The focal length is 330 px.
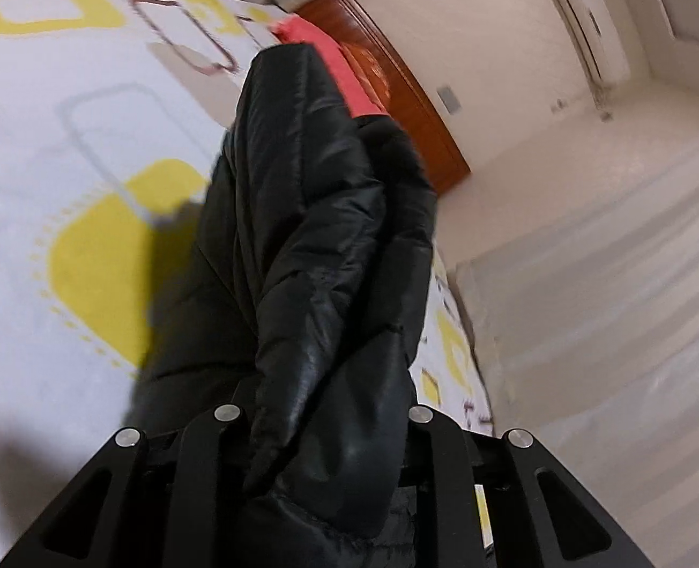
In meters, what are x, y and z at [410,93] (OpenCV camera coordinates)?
(0.346, -1.025, 1.575)

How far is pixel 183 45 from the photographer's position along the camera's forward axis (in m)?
0.39

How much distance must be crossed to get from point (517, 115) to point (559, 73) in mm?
435

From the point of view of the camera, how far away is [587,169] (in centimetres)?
126.4

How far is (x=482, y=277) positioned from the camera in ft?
3.99

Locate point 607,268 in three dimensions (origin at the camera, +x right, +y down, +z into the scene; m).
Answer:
(0.897, -0.044, 0.901)

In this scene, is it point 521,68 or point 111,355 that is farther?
point 521,68

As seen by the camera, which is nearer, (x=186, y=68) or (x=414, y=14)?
(x=186, y=68)

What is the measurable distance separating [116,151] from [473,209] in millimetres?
1669

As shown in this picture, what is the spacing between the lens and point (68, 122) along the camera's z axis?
176 millimetres

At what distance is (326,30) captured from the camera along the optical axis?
1335mm

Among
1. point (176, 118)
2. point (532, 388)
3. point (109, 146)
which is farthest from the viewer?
point (532, 388)

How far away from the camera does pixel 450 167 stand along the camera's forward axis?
1.83 metres

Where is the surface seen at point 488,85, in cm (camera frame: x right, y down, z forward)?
(82.5, -112.5, 155.5)

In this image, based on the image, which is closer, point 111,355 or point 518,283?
point 111,355

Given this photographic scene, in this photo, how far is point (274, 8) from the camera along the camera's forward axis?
1.13m

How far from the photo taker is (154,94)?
0.946ft

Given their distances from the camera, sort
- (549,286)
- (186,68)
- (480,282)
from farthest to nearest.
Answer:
(480,282), (549,286), (186,68)

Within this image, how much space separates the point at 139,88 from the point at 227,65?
0.992ft

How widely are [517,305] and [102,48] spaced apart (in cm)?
125.9

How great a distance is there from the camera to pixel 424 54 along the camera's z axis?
146.8cm

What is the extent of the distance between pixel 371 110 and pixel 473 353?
103.5 centimetres

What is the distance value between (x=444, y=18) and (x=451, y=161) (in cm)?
85.8
